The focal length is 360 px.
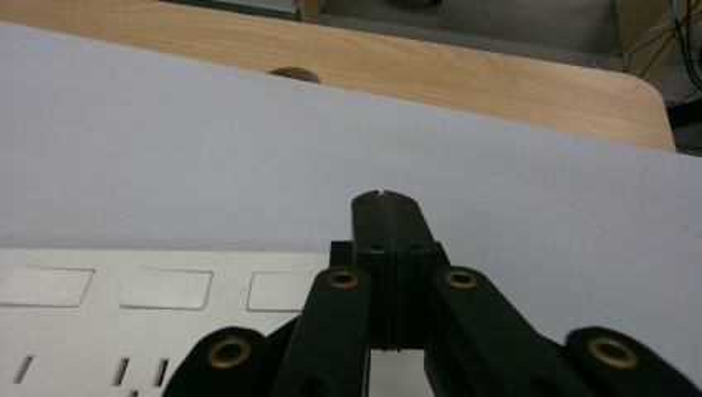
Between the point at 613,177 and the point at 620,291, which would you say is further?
the point at 613,177

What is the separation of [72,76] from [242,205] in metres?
0.172

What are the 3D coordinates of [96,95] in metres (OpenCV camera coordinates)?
(-0.161, -0.066, 0.227)

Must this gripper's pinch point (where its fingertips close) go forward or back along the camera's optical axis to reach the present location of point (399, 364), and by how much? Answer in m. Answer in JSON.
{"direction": "back", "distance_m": 0.023}

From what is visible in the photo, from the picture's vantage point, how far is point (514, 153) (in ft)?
0.620

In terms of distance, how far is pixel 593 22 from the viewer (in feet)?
4.684

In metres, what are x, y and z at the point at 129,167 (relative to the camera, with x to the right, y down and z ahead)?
(-0.117, -0.016, 0.191)

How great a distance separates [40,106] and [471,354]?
0.282m

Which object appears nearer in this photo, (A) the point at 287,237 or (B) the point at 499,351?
(B) the point at 499,351

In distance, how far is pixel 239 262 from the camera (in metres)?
0.130

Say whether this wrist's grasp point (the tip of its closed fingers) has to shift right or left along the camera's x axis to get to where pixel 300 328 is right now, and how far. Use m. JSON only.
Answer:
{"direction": "left", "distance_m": 0.017}

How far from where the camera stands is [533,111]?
23.9 centimetres

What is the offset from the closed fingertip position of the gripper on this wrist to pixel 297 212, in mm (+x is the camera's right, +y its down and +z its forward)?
(-34, 0, 59)

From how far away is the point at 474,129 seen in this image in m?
0.199

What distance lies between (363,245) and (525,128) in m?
0.161

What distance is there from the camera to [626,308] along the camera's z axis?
0.461 ft

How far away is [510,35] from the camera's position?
4.551ft

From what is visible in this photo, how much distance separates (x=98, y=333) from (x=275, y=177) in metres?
0.097

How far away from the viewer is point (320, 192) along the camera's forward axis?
0.178 meters

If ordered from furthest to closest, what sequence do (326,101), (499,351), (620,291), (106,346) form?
(326,101)
(620,291)
(106,346)
(499,351)

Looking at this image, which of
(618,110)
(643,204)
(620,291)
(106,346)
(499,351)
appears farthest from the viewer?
(618,110)

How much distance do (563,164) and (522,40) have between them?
1.429 m

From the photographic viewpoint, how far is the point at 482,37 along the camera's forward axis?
138.2cm

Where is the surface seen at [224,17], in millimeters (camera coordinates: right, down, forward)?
(-112, -161, 318)

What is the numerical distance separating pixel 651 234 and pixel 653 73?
1.433 meters

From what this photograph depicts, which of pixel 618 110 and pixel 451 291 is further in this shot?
pixel 618 110

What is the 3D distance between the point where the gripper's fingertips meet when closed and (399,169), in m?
0.077
